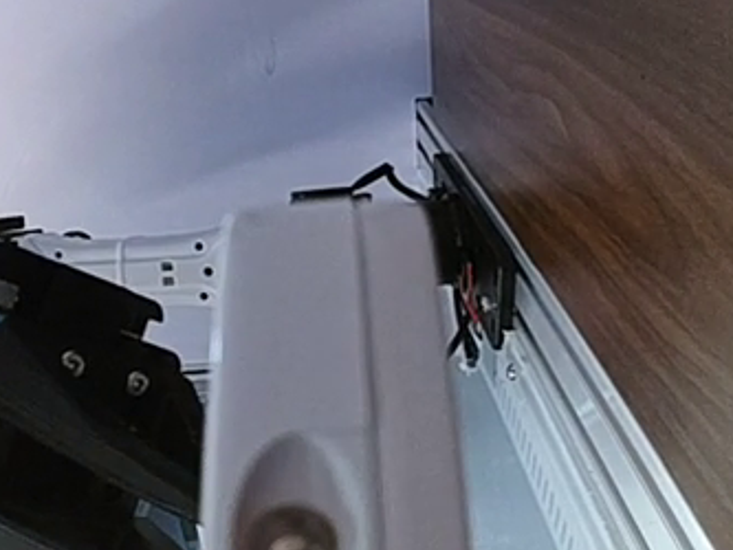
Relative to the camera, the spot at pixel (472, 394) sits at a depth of 585 mm.
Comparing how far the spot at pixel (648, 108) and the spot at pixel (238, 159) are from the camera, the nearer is the spot at pixel (648, 108).
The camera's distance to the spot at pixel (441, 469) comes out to 56 mm.
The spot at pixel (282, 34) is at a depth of 645 mm.
